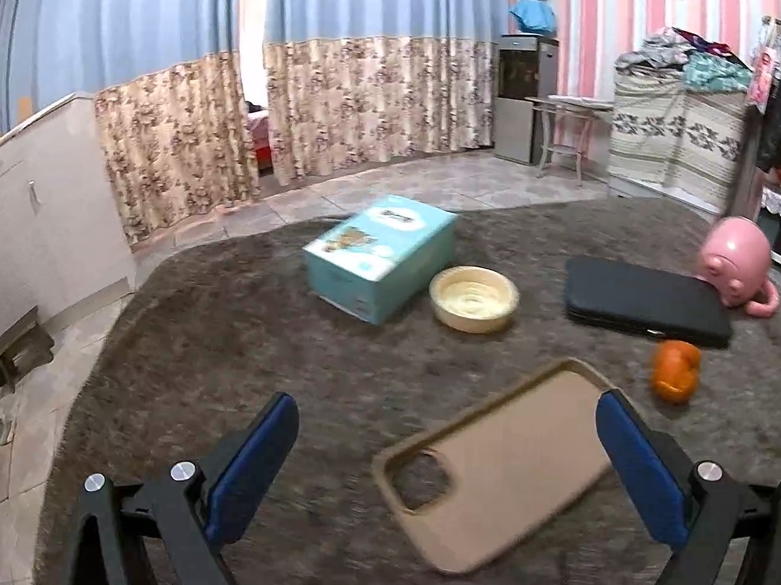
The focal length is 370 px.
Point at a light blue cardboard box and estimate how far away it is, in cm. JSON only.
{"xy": [384, 254], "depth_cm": 25.7}
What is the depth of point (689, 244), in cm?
36.0
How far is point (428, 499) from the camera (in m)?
0.158
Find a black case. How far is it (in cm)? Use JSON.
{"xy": [624, 297], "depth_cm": 27.2}
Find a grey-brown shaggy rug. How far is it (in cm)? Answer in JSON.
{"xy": [226, 326], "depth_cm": 25.0}
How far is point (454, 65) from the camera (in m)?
2.344
